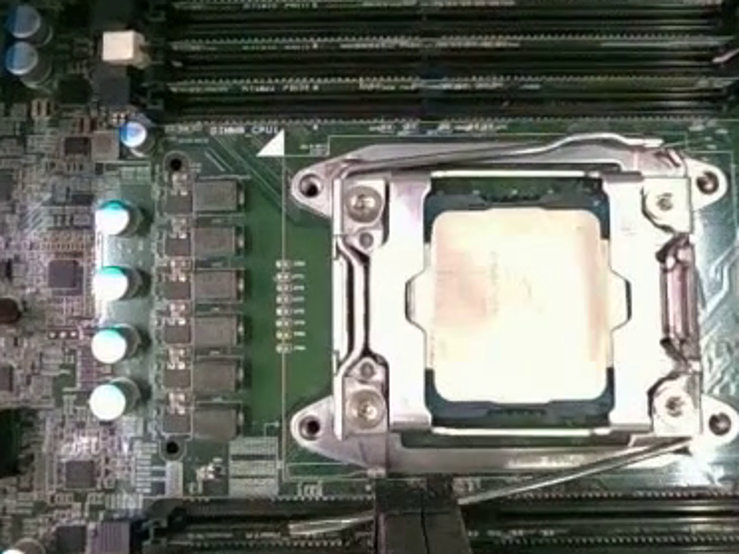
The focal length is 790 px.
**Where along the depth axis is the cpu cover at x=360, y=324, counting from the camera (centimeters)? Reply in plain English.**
18.0 cm or so.

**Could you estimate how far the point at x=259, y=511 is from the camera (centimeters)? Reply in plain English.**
18.2 cm or so.

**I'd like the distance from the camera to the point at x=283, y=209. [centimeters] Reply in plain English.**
About 18.5 cm from the camera.

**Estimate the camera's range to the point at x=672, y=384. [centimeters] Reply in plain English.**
The depth is 17.9 cm.

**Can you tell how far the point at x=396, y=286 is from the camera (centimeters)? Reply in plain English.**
Roughly 17.9 cm from the viewpoint.

